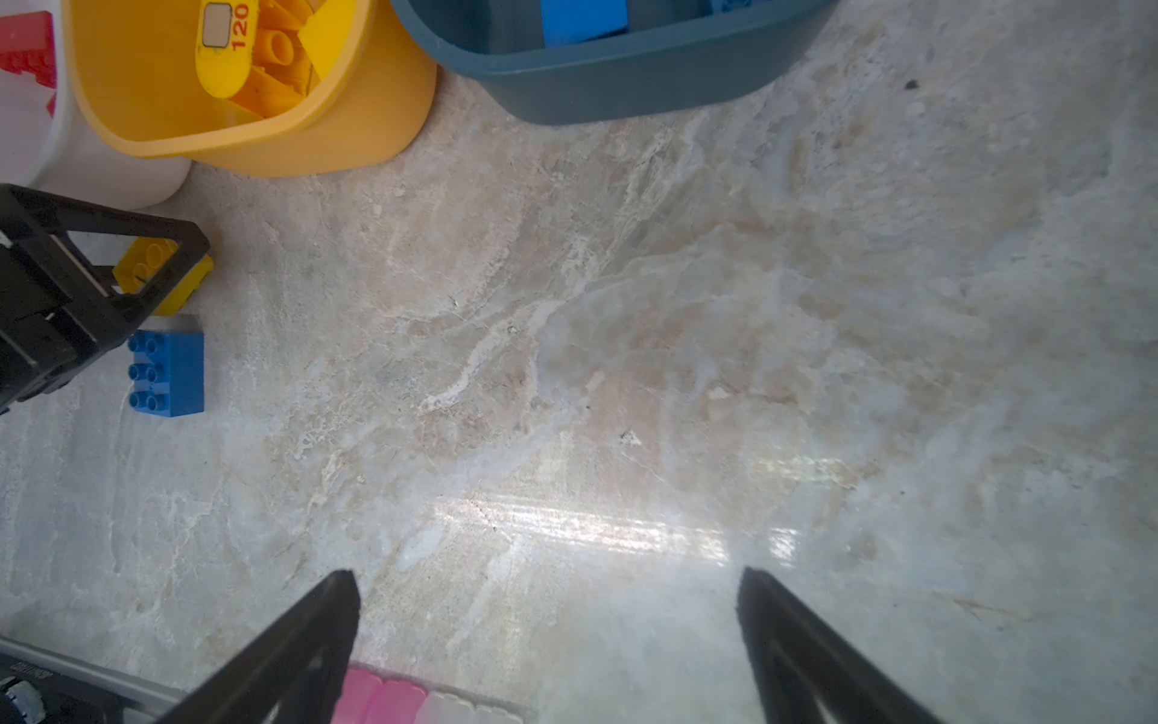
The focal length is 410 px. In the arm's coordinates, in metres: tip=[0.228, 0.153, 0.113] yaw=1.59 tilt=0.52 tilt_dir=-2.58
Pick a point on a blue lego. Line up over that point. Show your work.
Blue lego: at (166, 370)
Where the gripper would land: (607, 470)
Error right in the picture: about -0.259 m
Error up in the picture: about 0.042 m
Picture right, in the arm's axes = (cos(yaw), sin(yaw)) = (cos(1.59), sin(1.59)) = (-0.019, 1.000)
Picture up, in the arm's axes = (-sin(yaw), cos(yaw)) = (-1.000, -0.019)
Move = error right * picture right + error up * picture up = -0.259 * (-0.019, 1.000) + 0.042 * (-1.000, -0.019) = (-0.037, -0.260) m
Target = tip + move = (0.228, 0.153) + (-0.037, -0.260) = (0.191, -0.107) m
Distance to move = sqrt((-0.037)^2 + (-0.260)^2) = 0.263 m
Lined up already (within 0.02 m)? 0.263 >= 0.02, so no
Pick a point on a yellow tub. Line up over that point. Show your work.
Yellow tub: at (146, 104)
Where the gripper would land: (607, 470)
Error right in the picture: about -0.221 m
Error up in the picture: about 0.168 m
Picture right, in the arm's axes = (cos(yaw), sin(yaw)) = (cos(1.59), sin(1.59)) = (-0.019, 1.000)
Picture up, in the arm's axes = (-sin(yaw), cos(yaw)) = (-1.000, -0.019)
Move = error right * picture right + error up * picture up = -0.221 * (-0.019, 1.000) + 0.168 * (-1.000, -0.019) = (-0.164, -0.224) m
Target = tip + move = (0.228, 0.153) + (-0.164, -0.224) = (0.064, -0.071) m
Distance to move = sqrt((-0.164)^2 + (-0.224)^2) = 0.278 m
Lined up already (within 0.02 m)? 0.278 >= 0.02, so no
